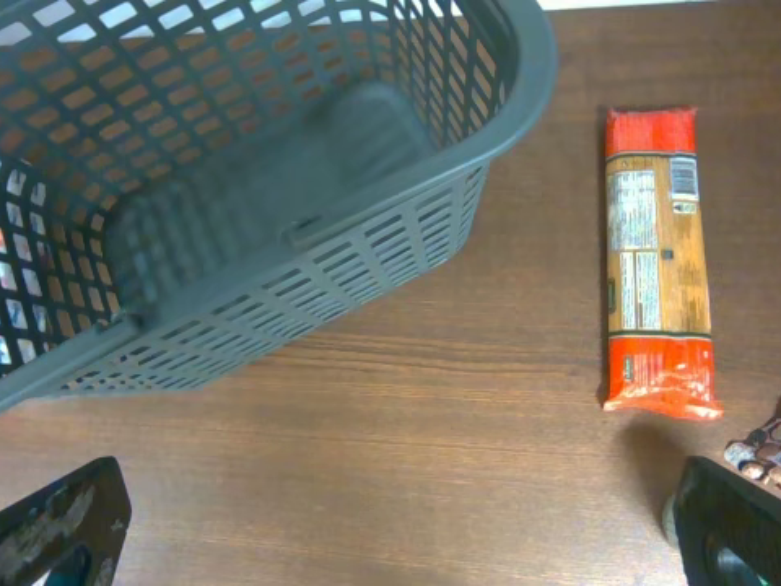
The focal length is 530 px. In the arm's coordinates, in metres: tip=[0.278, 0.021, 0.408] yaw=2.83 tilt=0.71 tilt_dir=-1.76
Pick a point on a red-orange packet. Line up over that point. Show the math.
Red-orange packet: pixel (659, 324)
Where the gripper would land: (458, 451)
Gap right in the image ≈ 0.185 m
Gap up in the image ≈ 0.110 m
Image right, in the arm's axes = (cos(yaw), sin(yaw)) = (cos(2.83), sin(2.83)) = (-0.952, 0.307)
Image up, in the arm's axes = (-sin(yaw), cos(yaw)) = (-0.307, -0.952)
Move = gap right × image right + gap up × image up = 0.185 × (-0.952, 0.307) + 0.110 × (-0.307, -0.952) = (-0.210, -0.048) m
Target = tip + move = (0.278, 0.021) + (-0.210, -0.048) = (0.068, -0.027) m
Distance to move = √((-0.210)² + (-0.048)²) = 0.215 m
Lined up before the move (within 0.02 m)? 0.215 ≥ 0.02, so no
